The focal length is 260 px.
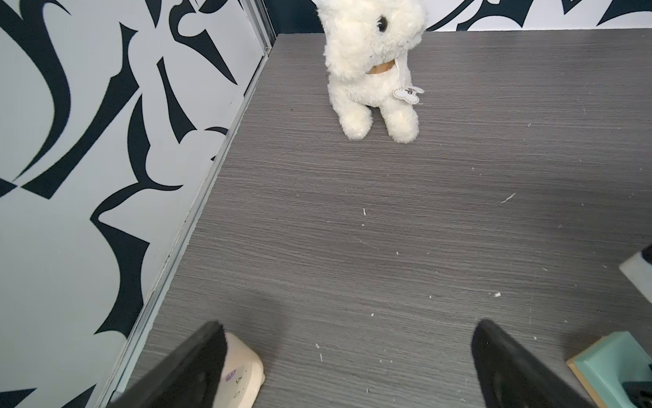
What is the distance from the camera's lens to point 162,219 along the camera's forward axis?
0.430 meters

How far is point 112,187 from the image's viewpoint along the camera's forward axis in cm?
35.8

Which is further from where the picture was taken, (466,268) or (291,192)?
(291,192)

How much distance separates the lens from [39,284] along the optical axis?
12.08 inches

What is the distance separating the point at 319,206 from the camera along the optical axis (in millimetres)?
371

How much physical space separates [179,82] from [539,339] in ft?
1.879

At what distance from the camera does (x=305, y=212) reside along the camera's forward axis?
37.1 centimetres

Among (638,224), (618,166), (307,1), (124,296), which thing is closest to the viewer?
(638,224)

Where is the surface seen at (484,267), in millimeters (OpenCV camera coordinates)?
(185, 68, 293)

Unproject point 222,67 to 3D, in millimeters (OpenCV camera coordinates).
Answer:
(-198, -248, 504)

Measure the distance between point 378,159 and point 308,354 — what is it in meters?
0.254

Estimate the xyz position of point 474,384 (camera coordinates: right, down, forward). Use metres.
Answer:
(0.145, 0.164, 0.252)

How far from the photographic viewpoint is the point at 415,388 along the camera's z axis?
262 mm

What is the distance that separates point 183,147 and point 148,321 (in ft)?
0.822

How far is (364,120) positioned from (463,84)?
0.621ft

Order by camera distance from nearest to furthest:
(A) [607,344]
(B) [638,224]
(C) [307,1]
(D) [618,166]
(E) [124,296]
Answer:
(A) [607,344] → (B) [638,224] → (D) [618,166] → (E) [124,296] → (C) [307,1]

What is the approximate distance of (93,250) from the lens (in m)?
0.350

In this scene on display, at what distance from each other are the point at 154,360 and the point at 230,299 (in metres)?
0.100

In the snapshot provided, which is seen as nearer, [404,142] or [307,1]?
[404,142]

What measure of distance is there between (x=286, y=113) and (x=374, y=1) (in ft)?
0.859

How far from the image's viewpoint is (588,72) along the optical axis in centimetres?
38.1

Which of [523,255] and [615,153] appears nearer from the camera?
[523,255]

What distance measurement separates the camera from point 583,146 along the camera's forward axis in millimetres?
329
